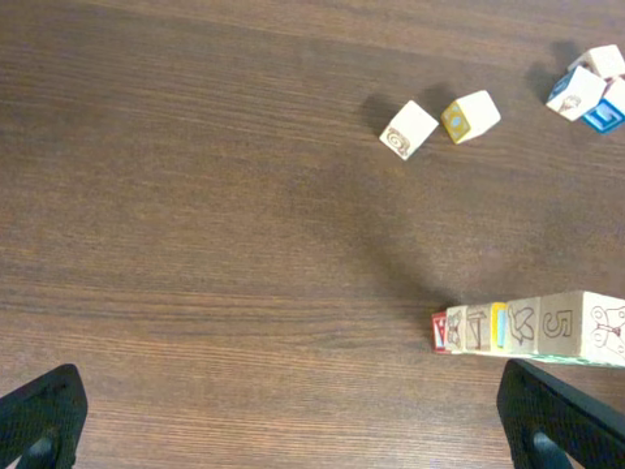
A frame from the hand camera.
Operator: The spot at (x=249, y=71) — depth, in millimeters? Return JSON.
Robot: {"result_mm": 372}
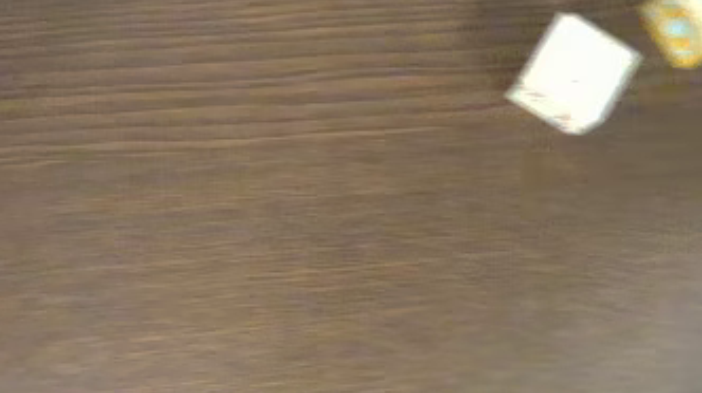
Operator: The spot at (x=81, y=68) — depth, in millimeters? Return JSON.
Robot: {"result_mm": 289}
